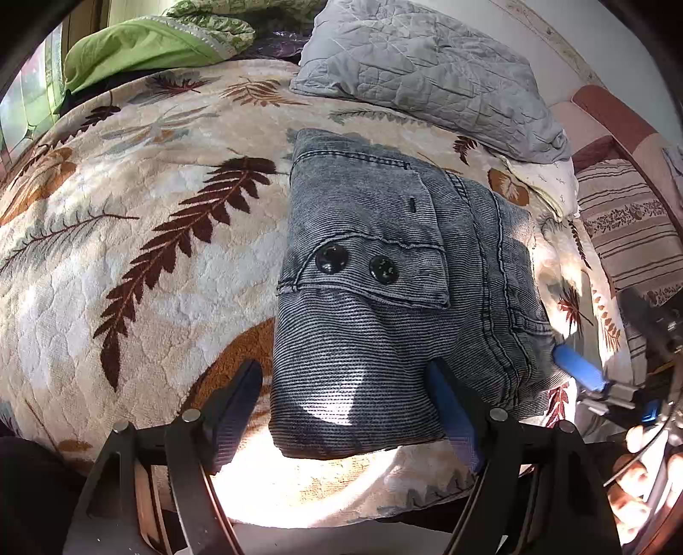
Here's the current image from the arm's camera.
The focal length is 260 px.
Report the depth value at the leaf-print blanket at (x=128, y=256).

137mm

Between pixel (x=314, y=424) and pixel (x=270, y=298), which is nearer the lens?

pixel (x=314, y=424)

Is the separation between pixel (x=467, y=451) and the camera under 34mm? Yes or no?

no

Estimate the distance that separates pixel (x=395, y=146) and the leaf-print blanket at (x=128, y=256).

346mm

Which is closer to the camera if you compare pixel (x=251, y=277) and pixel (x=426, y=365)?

pixel (x=426, y=365)

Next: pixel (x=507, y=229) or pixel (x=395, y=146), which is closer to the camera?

pixel (x=507, y=229)

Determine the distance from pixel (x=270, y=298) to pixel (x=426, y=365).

99mm

